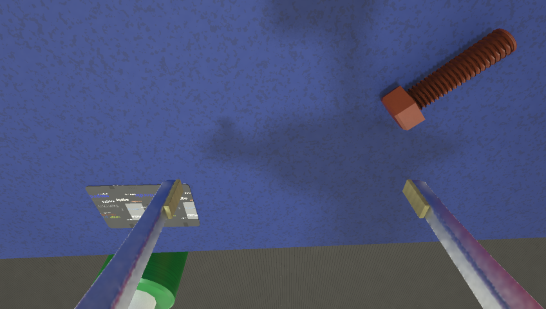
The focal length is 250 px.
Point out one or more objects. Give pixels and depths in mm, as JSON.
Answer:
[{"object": "card", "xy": [134, 203], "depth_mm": 218}, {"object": "bolt", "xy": [447, 78], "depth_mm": 141}]

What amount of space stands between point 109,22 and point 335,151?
6.43 inches

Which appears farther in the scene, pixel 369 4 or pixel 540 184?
pixel 540 184

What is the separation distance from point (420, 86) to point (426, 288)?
2734mm

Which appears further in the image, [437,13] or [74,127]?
[74,127]

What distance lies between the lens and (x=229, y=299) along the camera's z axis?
226.7 cm

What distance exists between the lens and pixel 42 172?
7.77 inches

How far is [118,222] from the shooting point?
233 mm

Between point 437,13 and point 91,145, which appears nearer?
point 437,13

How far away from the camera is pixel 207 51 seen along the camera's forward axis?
0.482 feet

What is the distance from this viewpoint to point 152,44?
144 millimetres

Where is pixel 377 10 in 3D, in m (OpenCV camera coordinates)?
(0.057, -0.079, 0.136)

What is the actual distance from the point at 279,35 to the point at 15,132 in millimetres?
195

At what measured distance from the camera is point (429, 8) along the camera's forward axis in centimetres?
13.6

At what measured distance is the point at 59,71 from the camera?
0.152 metres

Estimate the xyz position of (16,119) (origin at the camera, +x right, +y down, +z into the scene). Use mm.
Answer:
(-175, -24, 170)

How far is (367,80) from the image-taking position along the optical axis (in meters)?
0.159

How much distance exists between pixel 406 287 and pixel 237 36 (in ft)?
8.814
